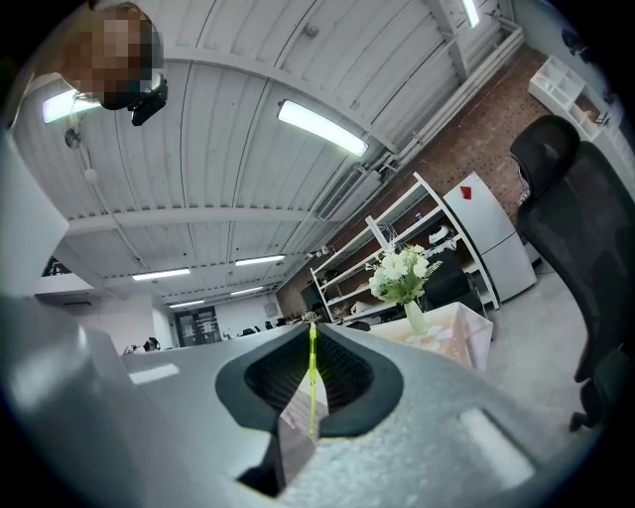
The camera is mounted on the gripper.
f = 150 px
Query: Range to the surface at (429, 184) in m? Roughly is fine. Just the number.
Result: 2.0
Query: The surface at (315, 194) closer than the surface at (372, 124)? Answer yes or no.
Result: No
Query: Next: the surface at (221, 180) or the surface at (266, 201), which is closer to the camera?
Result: surface at (221, 180)
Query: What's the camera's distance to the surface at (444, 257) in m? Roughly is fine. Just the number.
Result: 1.4
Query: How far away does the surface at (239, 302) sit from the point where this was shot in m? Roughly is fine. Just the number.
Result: 5.2
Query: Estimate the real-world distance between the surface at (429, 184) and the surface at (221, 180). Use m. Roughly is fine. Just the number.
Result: 3.2
